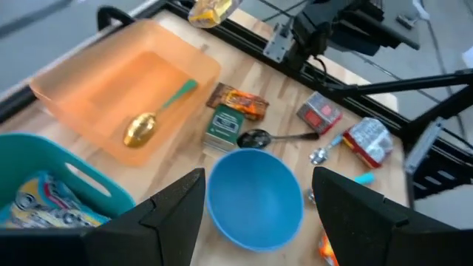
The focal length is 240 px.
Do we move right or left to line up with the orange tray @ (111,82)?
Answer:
Left.
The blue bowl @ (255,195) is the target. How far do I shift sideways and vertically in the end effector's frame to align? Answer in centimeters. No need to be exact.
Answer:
Right by 2 cm / down by 18 cm.
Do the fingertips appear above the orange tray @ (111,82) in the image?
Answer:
No.
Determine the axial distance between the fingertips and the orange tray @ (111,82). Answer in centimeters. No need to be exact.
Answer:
About 36 cm.
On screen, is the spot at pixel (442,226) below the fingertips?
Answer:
Yes.
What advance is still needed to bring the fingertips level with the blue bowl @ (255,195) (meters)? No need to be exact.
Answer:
About 0.25 m.
